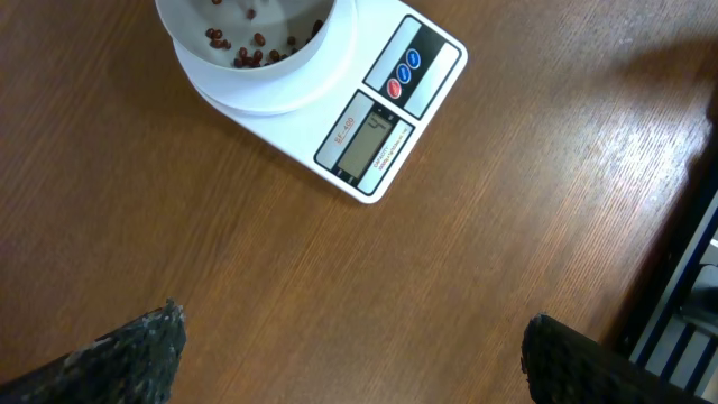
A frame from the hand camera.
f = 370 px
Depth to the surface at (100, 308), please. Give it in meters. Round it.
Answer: Approx. 0.31 meters.
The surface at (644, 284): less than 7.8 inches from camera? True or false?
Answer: False.
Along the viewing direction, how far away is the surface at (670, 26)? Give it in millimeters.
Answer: Approx. 308 millimeters.
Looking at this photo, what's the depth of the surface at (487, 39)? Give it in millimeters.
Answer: Approx. 312 millimeters.
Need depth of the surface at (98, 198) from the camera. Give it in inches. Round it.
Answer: Approx. 12 inches.
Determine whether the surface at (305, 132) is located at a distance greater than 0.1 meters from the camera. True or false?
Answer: True.
